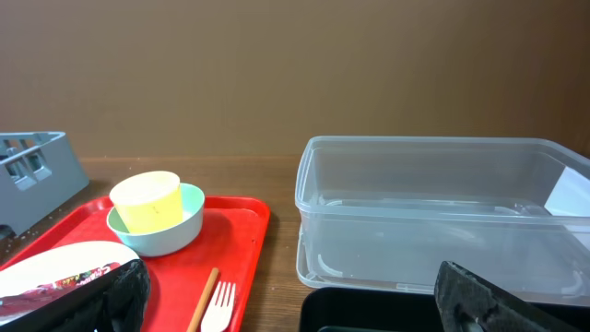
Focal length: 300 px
> Select the object closer to the gripper's fingertips: the red tray seen at column 226, row 247 or the black tray seen at column 341, row 309.
The black tray.
> Is the small white bowl seen at column 157, row 243 left of the claw?
Yep.
> In the frame, which way do you look from the small white bowl seen at column 157, row 243 to find the black tray seen at column 341, row 309: down or up?
Down.
